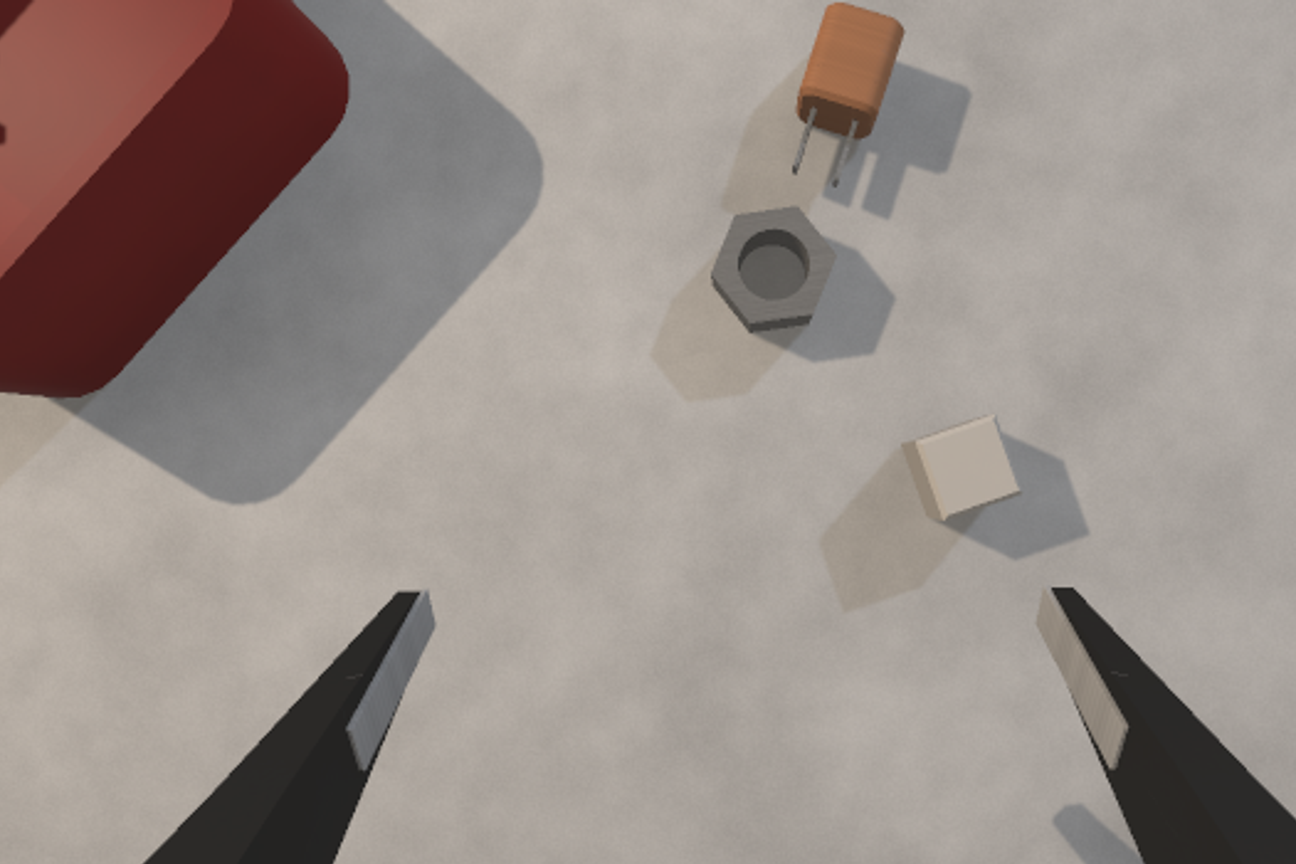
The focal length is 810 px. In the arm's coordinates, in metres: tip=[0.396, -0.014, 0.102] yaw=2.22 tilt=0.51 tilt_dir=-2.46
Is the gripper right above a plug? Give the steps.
Plug: pixel (847, 75)
Going straight down, the gripper lands at: (739, 539)
Gap right in the picture ≈ 0.031 m
Gap up in the picture ≈ 0.133 m
Picture right, in the arm's axes = (cos(yaw), sin(yaw)) = (cos(2.22), sin(2.22)) = (-0.605, 0.797)
Picture up, in the arm's axes = (-sin(yaw), cos(yaw)) = (-0.797, -0.605)
Move = gap right × picture right + gap up × picture up = 0.031 × (-0.605, 0.797) + 0.133 × (-0.797, -0.605) = (-0.125, -0.056) m
Goal = tip + move = (0.396, -0.014) + (-0.125, -0.056) = (0.271, -0.070) m
Distance to move = √((-0.125)² + (-0.056)²) = 0.137 m
Lined up (within 0.02 m)? 0.137 ≥ 0.02, so no
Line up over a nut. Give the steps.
Nut: pixel (781, 235)
Going straight down, the gripper lands at: (739, 539)
Gap right in the picture ≈ 0.013 m
Gap up in the picture ≈ 0.091 m
Picture right, in the arm's axes = (cos(yaw), sin(yaw)) = (cos(2.22), sin(2.22)) = (-0.605, 0.797)
Picture up, in the arm's axes = (-sin(yaw), cos(yaw)) = (-0.797, -0.605)
Move = gap right × picture right + gap up × picture up = 0.013 × (-0.605, 0.797) + 0.091 × (-0.797, -0.605) = (-0.080, -0.045) m
Goal = tip + move = (0.396, -0.014) + (-0.080, -0.045) = (0.316, -0.059) m
Distance to move = √((-0.080)² + (-0.045)²) = 0.092 m
Lined up already (within 0.02 m)? 0.092 ≥ 0.02, so no
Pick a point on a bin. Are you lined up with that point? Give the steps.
Bin: pixel (124, 188)
Going straight down, the gripper lands at: (739, 539)
Gap right in the picture ≈ -0.158 m
Gap up in the picture ≈ 0.094 m
Picture right, in the arm's axes = (cos(yaw), sin(yaw)) = (cos(2.22), sin(2.22)) = (-0.605, 0.797)
Picture up, in the arm's axes = (-sin(yaw), cos(yaw)) = (-0.797, -0.605)
Move = gap right × picture right + gap up × picture up = -0.158 × (-0.605, 0.797) + 0.094 × (-0.797, -0.605) = (0.021, -0.183) m
Goal = tip + move = (0.396, -0.014) + (0.021, -0.183) = (0.417, -0.197) m
Distance to move = √(0.021² + (-0.183)²) = 0.184 m
Lined up (within 0.02 m)? 0.184 ≥ 0.02, so no
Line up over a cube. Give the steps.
Cube: pixel (961, 467)
Going straight down, the gripper lands at: (739, 539)
Gap right in the picture ≈ 0.062 m
Gap up in the picture ≈ 0.022 m
Picture right, in the arm's axes = (cos(yaw), sin(yaw)) = (cos(2.22), sin(2.22)) = (-0.605, 0.797)
Picture up, in the arm's axes = (-sin(yaw), cos(yaw)) = (-0.797, -0.605)
Move = gap right × picture right + gap up × picture up = 0.062 × (-0.605, 0.797) + 0.022 × (-0.797, -0.605) = (-0.055, 0.036) m
Goal = tip + move = (0.396, -0.014) + (-0.055, 0.036) = (0.341, 0.022) m
Distance to move = √((-0.055)² + 0.036²) = 0.066 m
Lined up already (within 0.02 m)? 0.066 ≥ 0.02, so no
